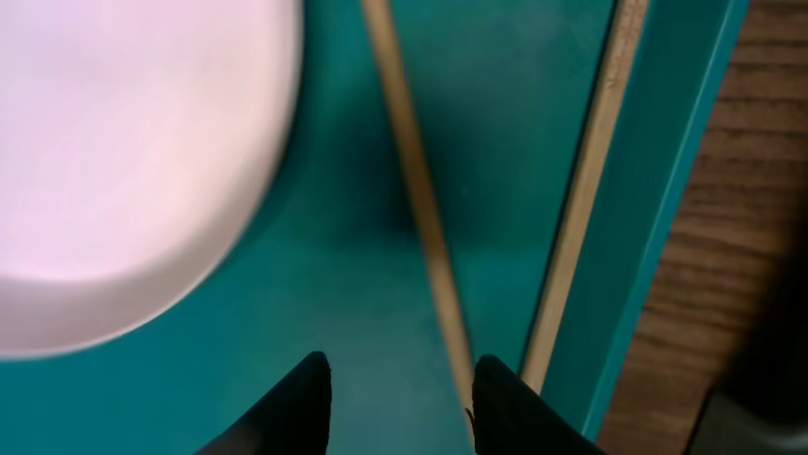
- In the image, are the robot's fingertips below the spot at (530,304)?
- Yes.
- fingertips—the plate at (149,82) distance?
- That's about 4 in.
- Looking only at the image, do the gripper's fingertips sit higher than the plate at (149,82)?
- No.
